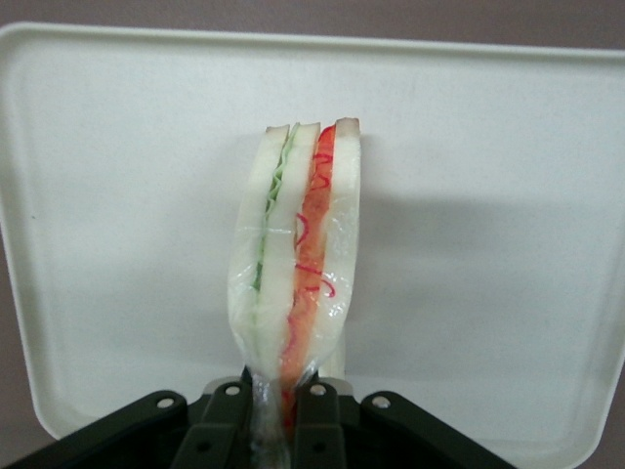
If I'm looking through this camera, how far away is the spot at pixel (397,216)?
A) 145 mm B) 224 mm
B) 224 mm
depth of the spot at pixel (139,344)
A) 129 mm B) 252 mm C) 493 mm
B) 252 mm
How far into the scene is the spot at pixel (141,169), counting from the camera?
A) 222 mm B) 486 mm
A) 222 mm
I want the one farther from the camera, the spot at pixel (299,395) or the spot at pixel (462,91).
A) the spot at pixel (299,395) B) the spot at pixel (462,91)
B) the spot at pixel (462,91)
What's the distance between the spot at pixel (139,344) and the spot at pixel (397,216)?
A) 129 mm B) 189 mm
B) 189 mm
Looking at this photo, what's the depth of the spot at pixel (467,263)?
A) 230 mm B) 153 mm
A) 230 mm
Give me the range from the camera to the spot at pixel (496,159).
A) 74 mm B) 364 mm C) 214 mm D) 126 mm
C) 214 mm
